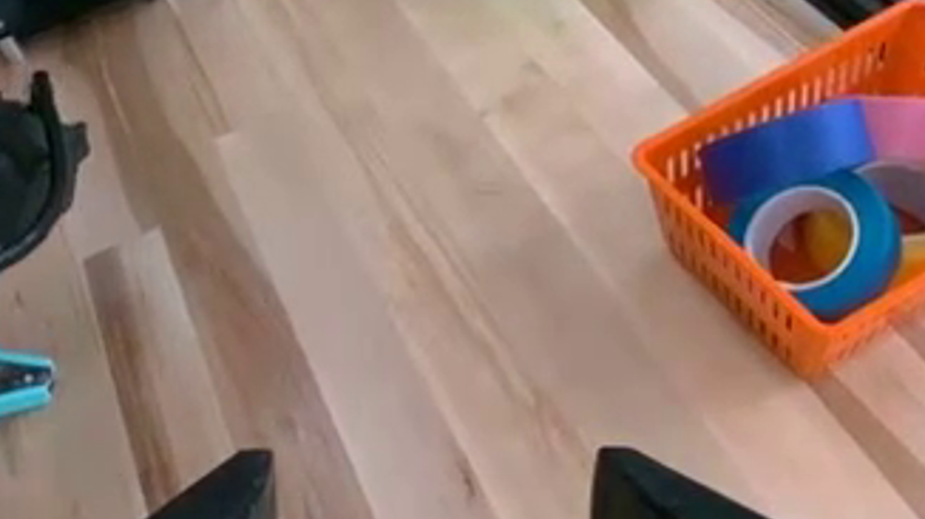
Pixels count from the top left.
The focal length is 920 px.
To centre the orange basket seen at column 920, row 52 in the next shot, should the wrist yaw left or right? right
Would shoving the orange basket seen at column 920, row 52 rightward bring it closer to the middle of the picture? no
